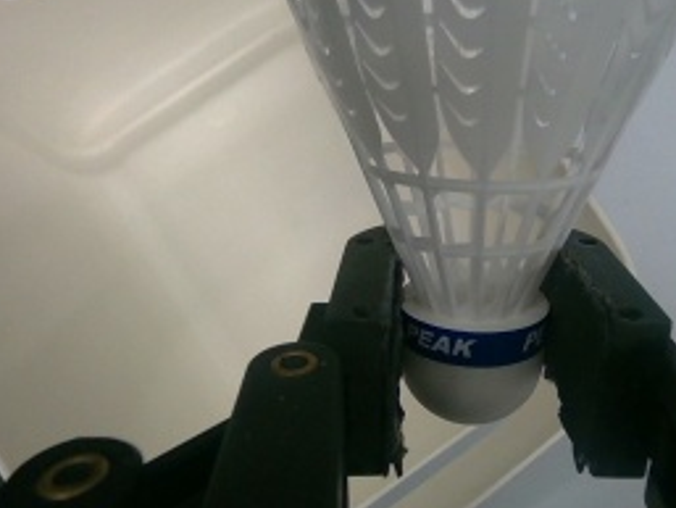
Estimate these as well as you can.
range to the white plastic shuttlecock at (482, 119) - 5.7 centimetres
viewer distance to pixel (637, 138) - 29.0 centimetres
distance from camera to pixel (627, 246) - 28.6 centimetres
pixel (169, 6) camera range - 30.2 centimetres
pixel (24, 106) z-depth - 30.0 centimetres
